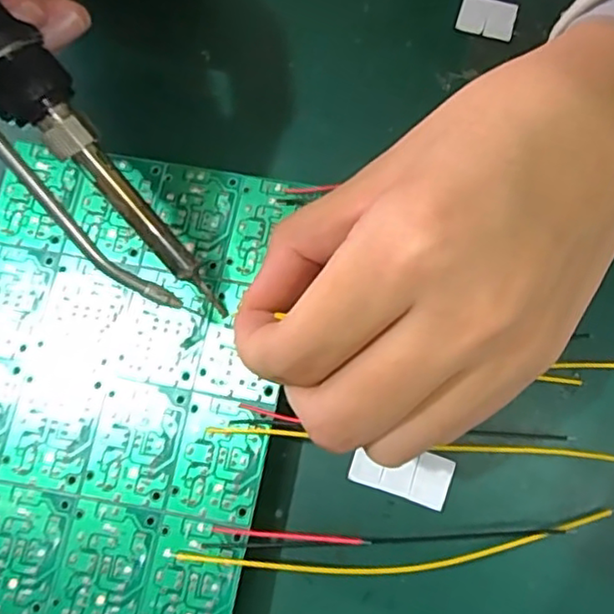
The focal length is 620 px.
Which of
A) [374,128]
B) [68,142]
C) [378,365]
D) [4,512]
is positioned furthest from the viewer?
[374,128]

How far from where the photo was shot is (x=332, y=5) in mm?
230

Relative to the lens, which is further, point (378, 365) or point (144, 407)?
point (144, 407)

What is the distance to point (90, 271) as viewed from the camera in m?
0.208

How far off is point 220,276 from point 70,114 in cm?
6.0

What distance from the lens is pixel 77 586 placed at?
0.187 m

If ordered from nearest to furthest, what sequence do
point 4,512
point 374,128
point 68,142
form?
point 68,142 < point 4,512 < point 374,128

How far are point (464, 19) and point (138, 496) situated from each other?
0.629ft

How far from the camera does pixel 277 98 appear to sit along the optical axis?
0.226m

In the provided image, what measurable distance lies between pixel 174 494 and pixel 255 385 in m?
0.038

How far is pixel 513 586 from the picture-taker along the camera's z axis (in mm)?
176

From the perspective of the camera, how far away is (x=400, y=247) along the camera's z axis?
0.127 m

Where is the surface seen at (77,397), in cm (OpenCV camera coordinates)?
(-6.7, 2.7, 20.0)

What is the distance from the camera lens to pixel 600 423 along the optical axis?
0.182 meters

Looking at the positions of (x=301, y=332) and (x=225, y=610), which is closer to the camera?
(x=301, y=332)

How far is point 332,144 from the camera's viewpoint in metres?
0.218

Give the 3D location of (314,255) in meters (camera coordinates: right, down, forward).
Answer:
(0.003, -0.014, 0.173)

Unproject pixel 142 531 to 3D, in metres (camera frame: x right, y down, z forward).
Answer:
(-0.046, 0.064, 0.187)

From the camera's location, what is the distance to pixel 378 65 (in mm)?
222

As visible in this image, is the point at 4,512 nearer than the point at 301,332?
No

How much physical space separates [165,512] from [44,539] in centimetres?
3.5

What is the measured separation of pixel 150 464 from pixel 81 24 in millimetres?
129

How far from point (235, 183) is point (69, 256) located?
0.186ft
